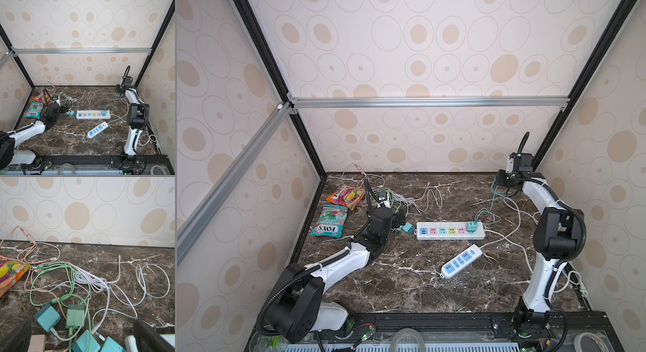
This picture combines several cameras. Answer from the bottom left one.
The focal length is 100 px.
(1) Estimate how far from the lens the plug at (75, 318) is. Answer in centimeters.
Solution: Roughly 23.1 cm
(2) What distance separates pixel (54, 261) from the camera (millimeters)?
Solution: Roughly 377 mm
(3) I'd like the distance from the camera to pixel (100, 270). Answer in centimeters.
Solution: Roughly 37.8 cm
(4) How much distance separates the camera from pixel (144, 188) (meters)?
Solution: Roughly 0.385 m
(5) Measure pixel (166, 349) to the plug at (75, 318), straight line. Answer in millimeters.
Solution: Roughly 196 mm
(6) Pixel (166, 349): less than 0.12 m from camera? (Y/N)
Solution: Y
